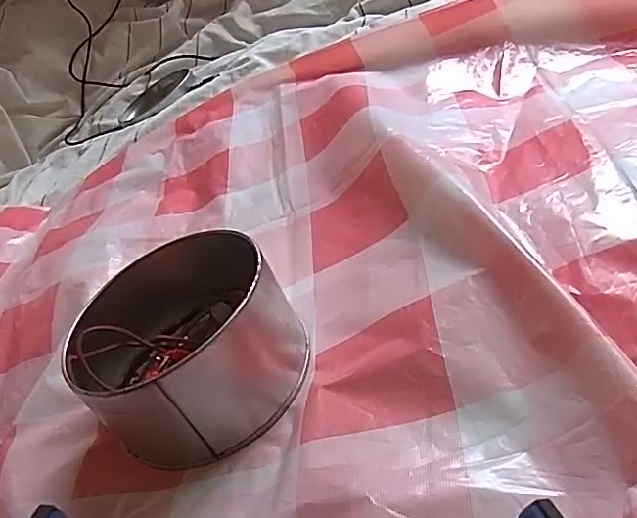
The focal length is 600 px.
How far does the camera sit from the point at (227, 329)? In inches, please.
8.4 in or so.
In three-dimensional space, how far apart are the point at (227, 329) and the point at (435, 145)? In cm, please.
Looks like 16.9 cm.
